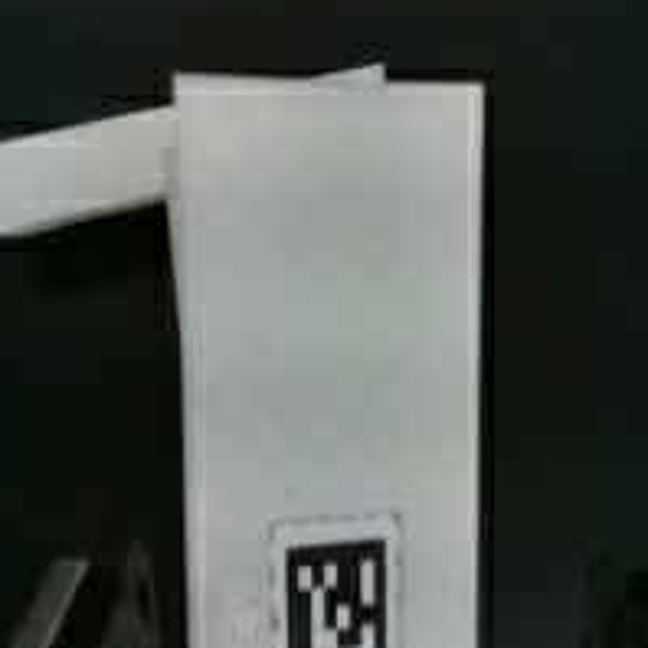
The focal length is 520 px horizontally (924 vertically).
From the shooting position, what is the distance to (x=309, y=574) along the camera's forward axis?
0.324 ft

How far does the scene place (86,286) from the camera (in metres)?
0.251

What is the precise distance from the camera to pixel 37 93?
9.57 inches

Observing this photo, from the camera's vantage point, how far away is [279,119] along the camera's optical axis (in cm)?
9.3

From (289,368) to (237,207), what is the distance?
19 millimetres

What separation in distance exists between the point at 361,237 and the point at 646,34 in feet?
0.816

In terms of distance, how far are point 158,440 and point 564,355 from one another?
0.700ft

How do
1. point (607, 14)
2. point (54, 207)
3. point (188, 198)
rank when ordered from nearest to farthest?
1. point (188, 198)
2. point (54, 207)
3. point (607, 14)

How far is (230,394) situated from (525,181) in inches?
8.58

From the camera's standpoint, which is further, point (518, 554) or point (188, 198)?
point (518, 554)

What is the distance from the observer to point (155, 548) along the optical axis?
0.858 ft

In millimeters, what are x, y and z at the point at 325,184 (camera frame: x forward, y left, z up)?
(94, 0, 14)

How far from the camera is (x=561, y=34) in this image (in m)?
0.265

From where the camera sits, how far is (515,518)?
27.9 centimetres

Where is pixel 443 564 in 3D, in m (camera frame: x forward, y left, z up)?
(0.101, -0.024, -0.027)

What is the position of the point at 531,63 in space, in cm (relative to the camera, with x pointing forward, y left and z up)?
(26.5, -10.8, 7.6)

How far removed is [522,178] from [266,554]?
21.6cm

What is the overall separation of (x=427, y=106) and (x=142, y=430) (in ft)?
0.663

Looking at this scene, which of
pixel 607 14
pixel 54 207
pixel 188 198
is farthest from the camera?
pixel 607 14

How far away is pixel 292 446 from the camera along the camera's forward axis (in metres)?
0.097

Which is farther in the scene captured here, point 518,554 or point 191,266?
point 518,554

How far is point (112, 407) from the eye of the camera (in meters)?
0.255

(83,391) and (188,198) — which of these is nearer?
(188,198)
